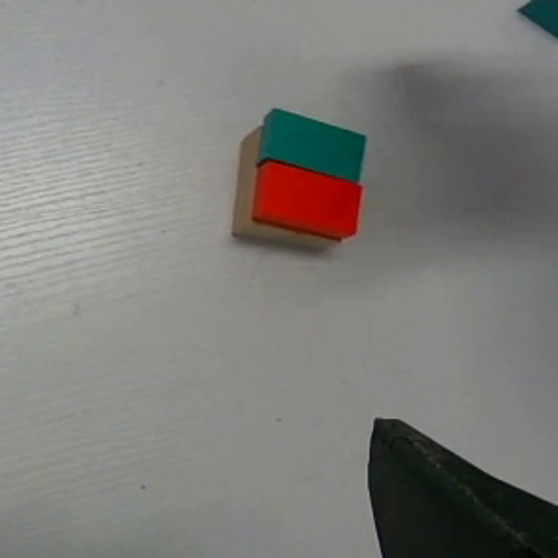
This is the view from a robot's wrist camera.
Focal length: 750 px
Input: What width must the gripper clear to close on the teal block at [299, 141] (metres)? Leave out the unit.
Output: 0.023
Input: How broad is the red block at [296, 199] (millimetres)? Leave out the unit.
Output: 29
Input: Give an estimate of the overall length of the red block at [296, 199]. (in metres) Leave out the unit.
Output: 0.052
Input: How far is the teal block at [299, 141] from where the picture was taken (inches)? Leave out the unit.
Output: 13.9
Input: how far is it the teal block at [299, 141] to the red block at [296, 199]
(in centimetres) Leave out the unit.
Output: 2.7
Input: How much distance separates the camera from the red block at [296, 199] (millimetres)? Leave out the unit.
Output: 352
